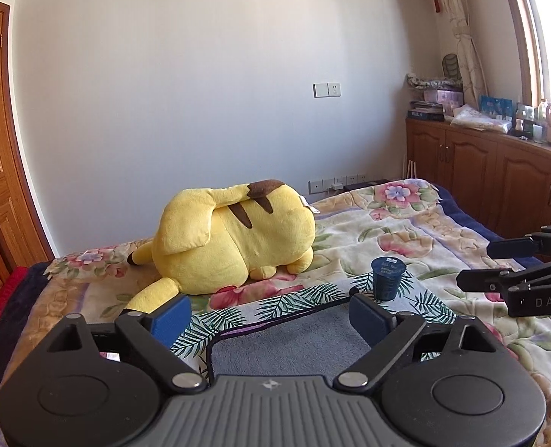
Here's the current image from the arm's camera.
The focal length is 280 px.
Estimate how far from the lens the grey towel near <288, 343> is.
=> 42.5 centimeters
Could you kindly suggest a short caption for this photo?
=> Robot gripper facing a yellow plush toy
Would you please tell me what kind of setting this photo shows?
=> It shows an indoor room with a pale wall and wooden cabinets, with patterned fabric spread out in front.
Distance of point <472, 261> from the lens?
=> 58.8 centimeters
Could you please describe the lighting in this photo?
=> The scene is lit brightly enough to see clearly, with soft light across the pale wall.
So how far away from us is the dark blue cup near <387, 277> in this picture?
=> 47.2 centimeters
